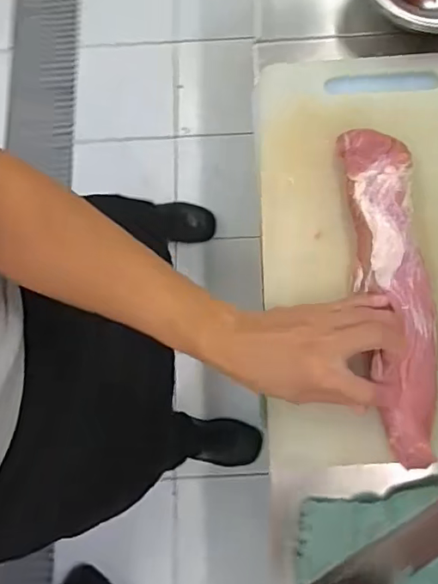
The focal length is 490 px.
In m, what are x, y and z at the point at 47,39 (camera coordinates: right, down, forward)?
(-0.540, -0.796, 1.515)

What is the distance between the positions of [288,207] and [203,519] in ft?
4.009

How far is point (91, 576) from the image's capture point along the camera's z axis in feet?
4.881

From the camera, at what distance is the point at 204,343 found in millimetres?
431

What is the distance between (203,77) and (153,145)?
26.0cm

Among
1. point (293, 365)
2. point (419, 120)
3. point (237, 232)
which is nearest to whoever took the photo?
point (293, 365)

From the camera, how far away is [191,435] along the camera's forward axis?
4.456 ft

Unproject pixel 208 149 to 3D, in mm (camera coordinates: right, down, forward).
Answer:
(-32, -429, 1434)

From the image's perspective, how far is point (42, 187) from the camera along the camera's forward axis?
0.378 meters

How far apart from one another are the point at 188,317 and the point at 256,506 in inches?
47.22

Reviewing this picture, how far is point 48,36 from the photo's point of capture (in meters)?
1.517

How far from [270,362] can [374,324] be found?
9.3 cm

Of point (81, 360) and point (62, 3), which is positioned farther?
point (62, 3)

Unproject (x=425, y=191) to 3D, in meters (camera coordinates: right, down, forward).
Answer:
(0.215, -0.104, 0.479)

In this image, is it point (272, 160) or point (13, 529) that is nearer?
point (272, 160)

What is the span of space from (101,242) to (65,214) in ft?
0.110

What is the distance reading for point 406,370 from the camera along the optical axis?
43.5cm

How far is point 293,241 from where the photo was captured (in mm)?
501

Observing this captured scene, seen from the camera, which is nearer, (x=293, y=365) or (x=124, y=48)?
(x=293, y=365)

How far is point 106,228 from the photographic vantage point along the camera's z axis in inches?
15.90

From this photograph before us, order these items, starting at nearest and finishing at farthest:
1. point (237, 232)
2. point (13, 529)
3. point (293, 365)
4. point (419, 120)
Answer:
point (293, 365)
point (419, 120)
point (13, 529)
point (237, 232)

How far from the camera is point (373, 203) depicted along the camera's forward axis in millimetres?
438

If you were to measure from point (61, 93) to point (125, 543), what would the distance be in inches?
50.47
